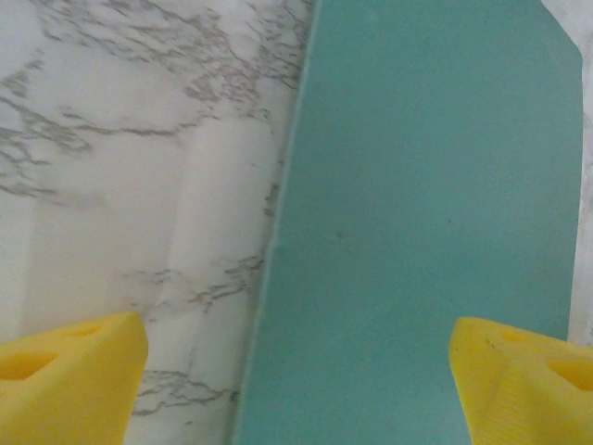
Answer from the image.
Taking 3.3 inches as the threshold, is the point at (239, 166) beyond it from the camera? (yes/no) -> Yes
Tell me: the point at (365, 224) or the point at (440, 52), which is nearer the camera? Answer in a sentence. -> Out of the point at (365, 224) and the point at (440, 52), closest to the camera is the point at (365, 224).
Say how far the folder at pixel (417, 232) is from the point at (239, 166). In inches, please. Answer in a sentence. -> The real-world distance between the folder at pixel (417, 232) and the point at (239, 166) is approximately 3.3 inches.
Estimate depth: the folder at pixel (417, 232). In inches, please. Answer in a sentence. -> Along the camera's viewing axis, the folder at pixel (417, 232) is 6.0 inches out.
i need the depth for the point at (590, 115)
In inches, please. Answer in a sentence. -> The point at (590, 115) is at a depth of 10.8 inches.
